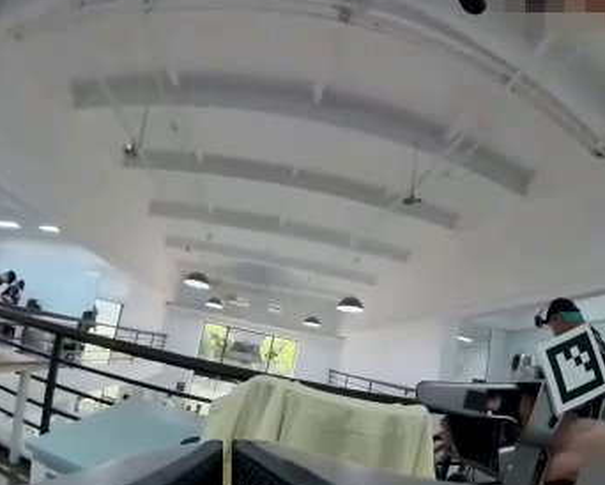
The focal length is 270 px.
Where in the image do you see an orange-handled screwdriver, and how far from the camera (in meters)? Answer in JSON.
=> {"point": null, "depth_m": null}
